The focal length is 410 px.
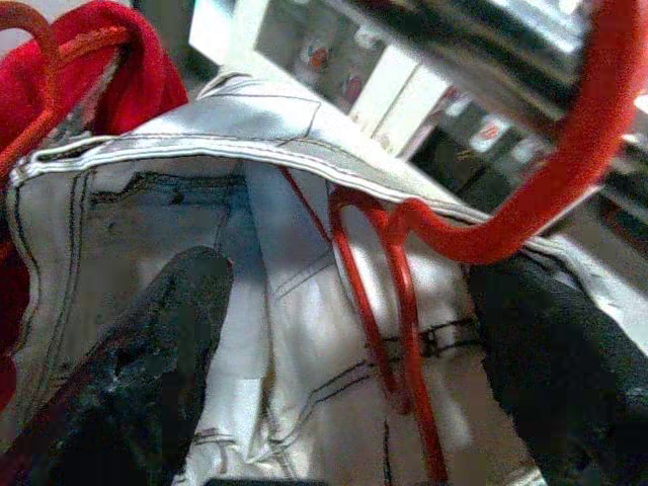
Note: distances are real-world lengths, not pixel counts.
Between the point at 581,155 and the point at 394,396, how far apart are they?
0.082 m

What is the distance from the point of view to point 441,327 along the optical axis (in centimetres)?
10.1

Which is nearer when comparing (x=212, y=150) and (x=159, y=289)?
(x=159, y=289)

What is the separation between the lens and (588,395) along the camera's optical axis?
0.062m

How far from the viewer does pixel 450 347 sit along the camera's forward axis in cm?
10.0

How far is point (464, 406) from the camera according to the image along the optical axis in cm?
9.6

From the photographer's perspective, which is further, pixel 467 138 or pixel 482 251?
pixel 467 138

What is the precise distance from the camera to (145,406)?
0.201ft

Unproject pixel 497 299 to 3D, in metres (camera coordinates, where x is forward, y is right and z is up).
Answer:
(0.083, 0.035, -0.012)

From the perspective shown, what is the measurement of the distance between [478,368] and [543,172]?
0.164 feet

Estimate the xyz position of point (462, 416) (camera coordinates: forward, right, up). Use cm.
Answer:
(9.6, 3.3, -4.2)

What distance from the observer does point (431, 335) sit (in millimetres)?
104

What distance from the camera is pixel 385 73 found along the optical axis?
0.725 m

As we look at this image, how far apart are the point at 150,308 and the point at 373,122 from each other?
763 millimetres

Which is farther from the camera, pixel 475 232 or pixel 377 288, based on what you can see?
pixel 377 288

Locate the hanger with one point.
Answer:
(405, 273)

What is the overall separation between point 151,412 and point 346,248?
0.232 ft

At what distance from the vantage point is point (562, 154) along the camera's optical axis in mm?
62
